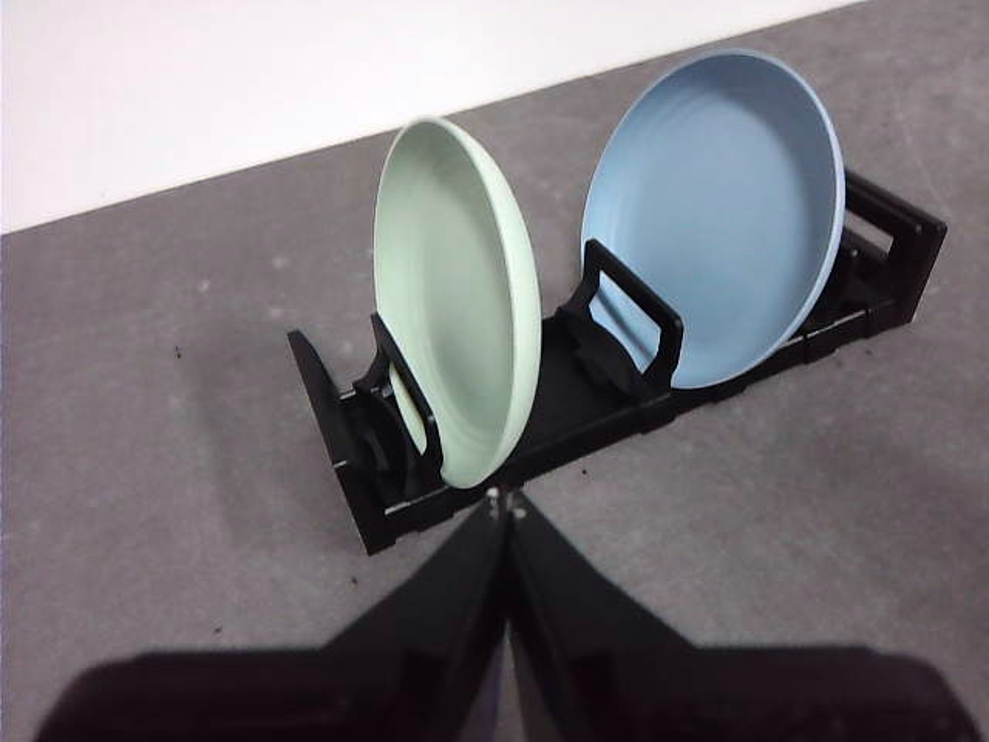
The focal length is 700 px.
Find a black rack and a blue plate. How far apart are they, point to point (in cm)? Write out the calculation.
Black rack: pixel (595, 401), depth: about 46.0 cm
Blue plate: pixel (716, 194), depth: about 45.2 cm
Offset in the image plane: about 15.4 cm
Depth offset = 46.0 - 45.2 = 0.8 cm
Distance = sqrt(offset in the image plane^2 + depth offset^2) = sqrt(15.4^2 + 0.8^2) = 15.4 cm
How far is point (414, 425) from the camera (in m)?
0.446
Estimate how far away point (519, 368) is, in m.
0.313
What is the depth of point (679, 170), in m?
0.469
